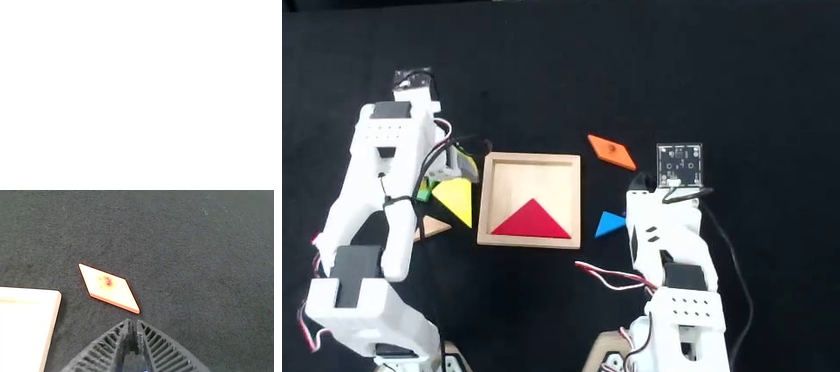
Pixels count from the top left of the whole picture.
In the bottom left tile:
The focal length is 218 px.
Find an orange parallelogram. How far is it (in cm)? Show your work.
Location: (108, 288)
Endpoints: (104, 301), (114, 275)
Size in the image = sqrt((114 - 104)**2 + (301 - 275)**2) = 28 px
Real size ~ 2.6 cm
Depth = focal length * real size / size in the image = 218 * 2.6 / 28 = 20.2 cm
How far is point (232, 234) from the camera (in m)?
0.258
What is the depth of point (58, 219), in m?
0.248
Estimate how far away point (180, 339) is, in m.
0.190
